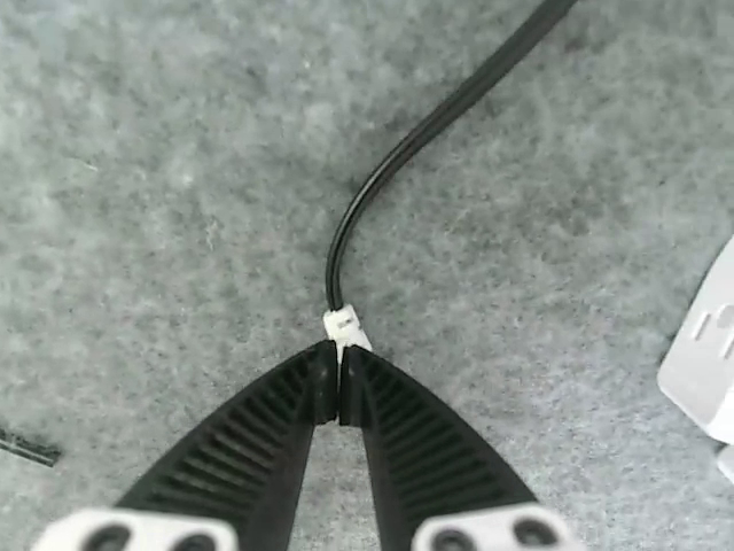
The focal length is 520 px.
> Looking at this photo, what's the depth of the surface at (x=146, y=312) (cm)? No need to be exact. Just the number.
13
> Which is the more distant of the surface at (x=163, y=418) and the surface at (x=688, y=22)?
surface at (x=163, y=418)
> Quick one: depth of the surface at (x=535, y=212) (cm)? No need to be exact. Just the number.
12
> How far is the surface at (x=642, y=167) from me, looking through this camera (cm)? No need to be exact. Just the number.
12
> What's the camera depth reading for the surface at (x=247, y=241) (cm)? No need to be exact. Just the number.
12
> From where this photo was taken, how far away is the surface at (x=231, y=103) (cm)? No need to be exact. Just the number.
11
